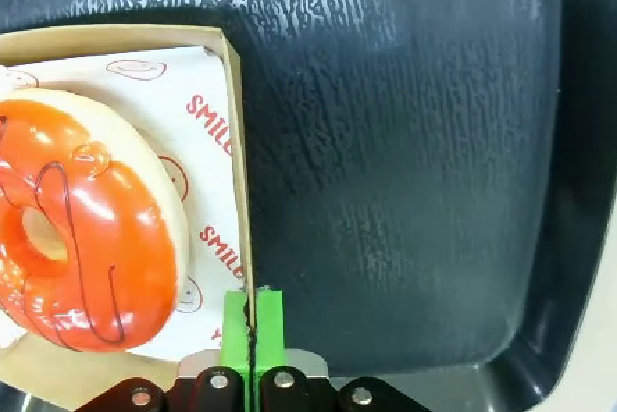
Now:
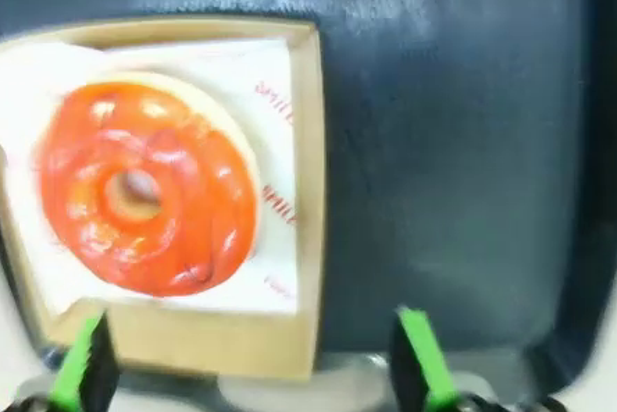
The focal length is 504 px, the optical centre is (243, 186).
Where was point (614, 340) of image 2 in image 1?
[584, 347]
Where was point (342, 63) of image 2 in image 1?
[301, 72]
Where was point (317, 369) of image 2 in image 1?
hidden
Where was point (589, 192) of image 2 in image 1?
[564, 203]
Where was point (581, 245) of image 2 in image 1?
[554, 257]
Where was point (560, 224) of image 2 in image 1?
[532, 236]
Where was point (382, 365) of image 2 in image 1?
hidden
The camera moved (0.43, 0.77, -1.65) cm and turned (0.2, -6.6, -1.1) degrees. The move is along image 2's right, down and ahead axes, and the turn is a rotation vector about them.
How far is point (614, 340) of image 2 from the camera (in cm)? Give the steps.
Same point in image 1: (584, 347)
Lens distortion: too large to triangulate
Depth by eye ≈ 21.2 cm
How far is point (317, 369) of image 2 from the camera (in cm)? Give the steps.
Same point in image 1: hidden, so can't triangulate
Depth by eye ≈ 24.3 cm
